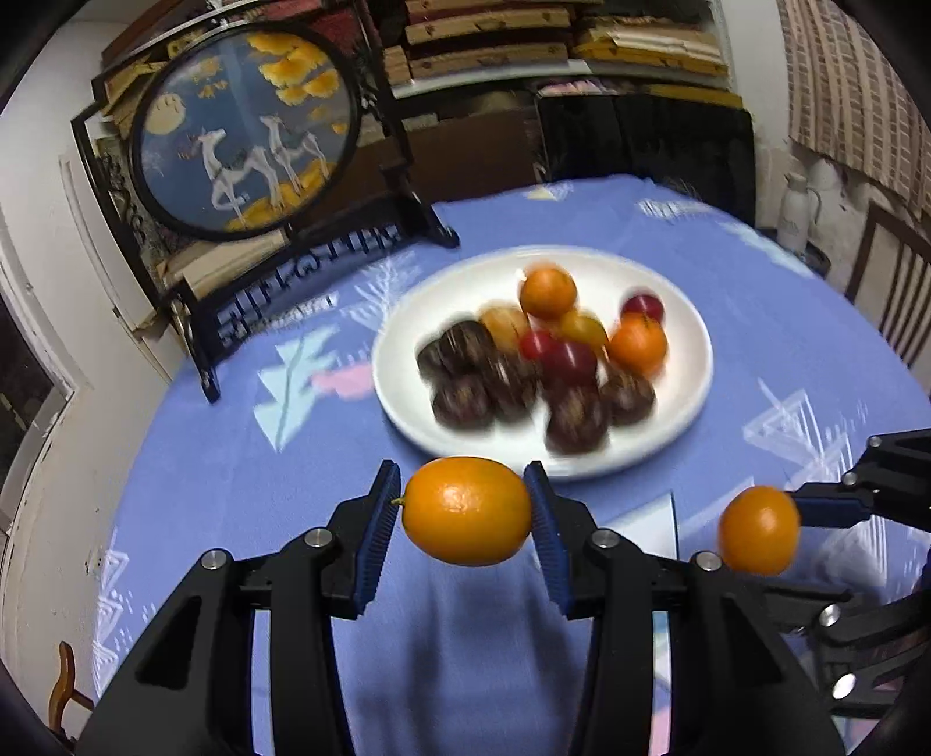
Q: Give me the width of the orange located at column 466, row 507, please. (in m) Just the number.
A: 0.038
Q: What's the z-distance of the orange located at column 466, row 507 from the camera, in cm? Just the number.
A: 9.4
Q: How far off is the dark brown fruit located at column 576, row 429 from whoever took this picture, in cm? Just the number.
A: 18.6
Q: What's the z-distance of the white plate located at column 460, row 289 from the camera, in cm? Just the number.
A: 33.8
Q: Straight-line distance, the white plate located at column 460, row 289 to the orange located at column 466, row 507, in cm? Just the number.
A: 27.4
